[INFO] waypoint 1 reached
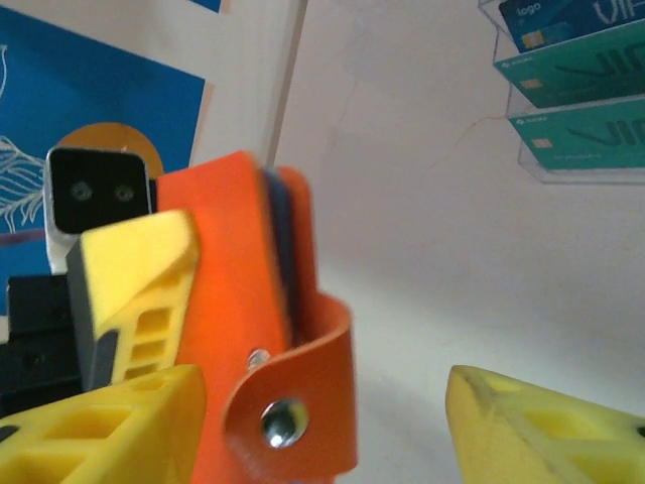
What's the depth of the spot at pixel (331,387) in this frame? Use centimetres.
8.2
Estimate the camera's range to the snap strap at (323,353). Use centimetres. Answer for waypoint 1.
8.0
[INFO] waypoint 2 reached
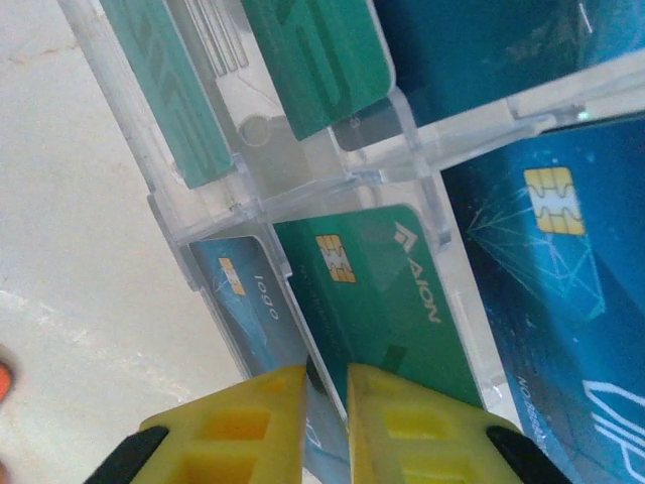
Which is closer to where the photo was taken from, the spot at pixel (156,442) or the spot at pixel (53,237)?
spot at pixel (156,442)
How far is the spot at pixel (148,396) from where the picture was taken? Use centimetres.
13.5
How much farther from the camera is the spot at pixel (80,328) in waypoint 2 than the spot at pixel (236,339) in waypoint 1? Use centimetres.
2.9
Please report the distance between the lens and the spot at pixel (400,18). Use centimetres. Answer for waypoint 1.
43.7
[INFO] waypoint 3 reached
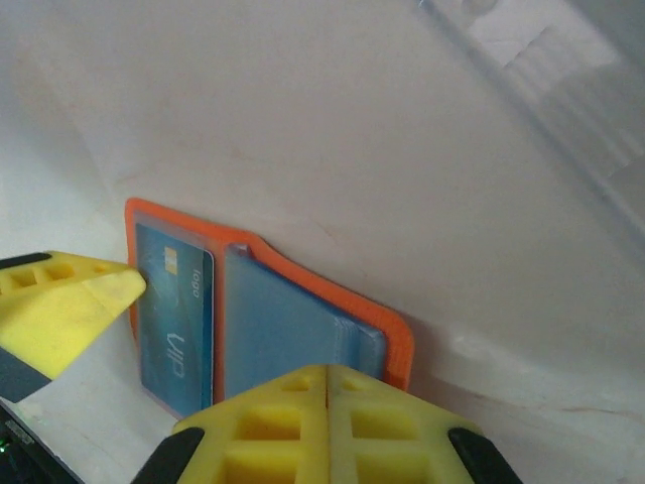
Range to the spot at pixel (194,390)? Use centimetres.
17.3
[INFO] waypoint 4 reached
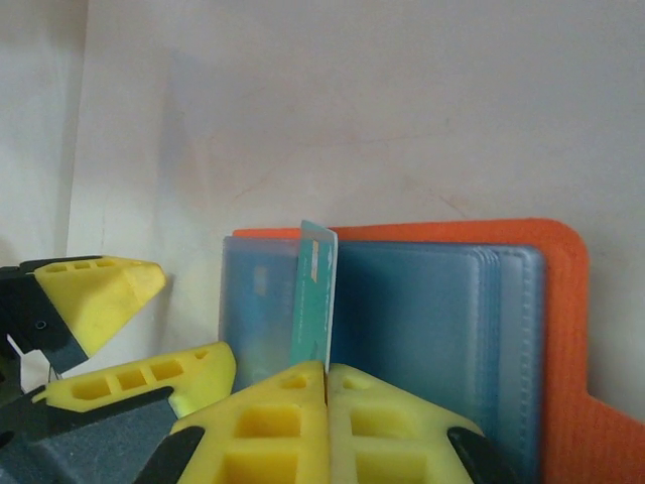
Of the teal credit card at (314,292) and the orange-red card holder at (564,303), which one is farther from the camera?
teal credit card
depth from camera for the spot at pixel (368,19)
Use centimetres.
12.7
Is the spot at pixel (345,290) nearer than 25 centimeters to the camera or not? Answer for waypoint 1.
No.
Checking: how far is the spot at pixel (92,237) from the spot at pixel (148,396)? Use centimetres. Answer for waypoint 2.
5.7
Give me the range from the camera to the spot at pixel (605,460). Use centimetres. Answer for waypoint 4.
7.0
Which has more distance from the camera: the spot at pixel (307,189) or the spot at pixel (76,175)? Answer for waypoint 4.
spot at pixel (76,175)
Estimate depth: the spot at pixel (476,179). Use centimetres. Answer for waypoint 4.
9.6
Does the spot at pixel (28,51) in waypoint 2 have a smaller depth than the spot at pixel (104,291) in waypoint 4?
Yes.
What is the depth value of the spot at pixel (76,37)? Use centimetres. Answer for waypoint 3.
17.2
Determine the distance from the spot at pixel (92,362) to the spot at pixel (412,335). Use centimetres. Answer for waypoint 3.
21.9
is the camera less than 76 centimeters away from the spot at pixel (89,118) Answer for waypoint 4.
Yes.
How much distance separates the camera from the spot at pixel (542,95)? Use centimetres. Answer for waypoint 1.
23.9
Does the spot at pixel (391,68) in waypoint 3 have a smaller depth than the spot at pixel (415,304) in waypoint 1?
Yes.
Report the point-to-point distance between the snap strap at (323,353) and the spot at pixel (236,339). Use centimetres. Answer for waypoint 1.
2.9
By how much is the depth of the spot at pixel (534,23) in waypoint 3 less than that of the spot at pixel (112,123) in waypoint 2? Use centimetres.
3.5
